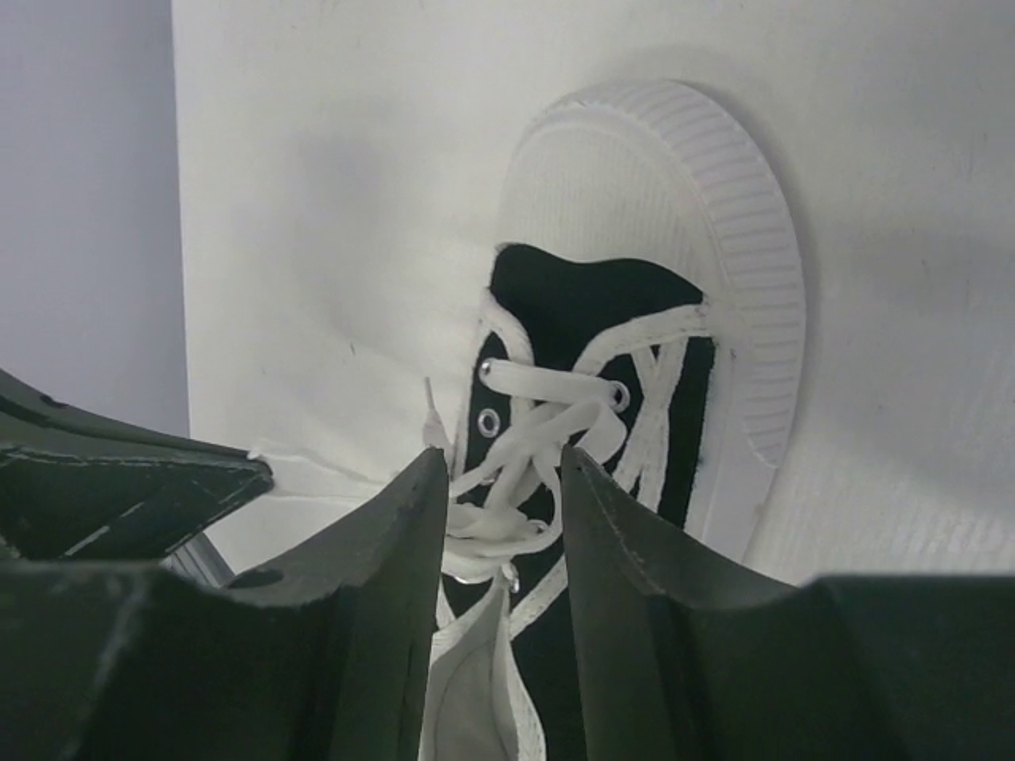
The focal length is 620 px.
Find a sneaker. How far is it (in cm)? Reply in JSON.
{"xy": [643, 317], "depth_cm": 15.5}
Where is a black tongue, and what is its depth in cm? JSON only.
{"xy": [565, 302], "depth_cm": 17.4}
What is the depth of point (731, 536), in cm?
17.2
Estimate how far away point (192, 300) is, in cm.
53.6
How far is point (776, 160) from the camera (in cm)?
16.5
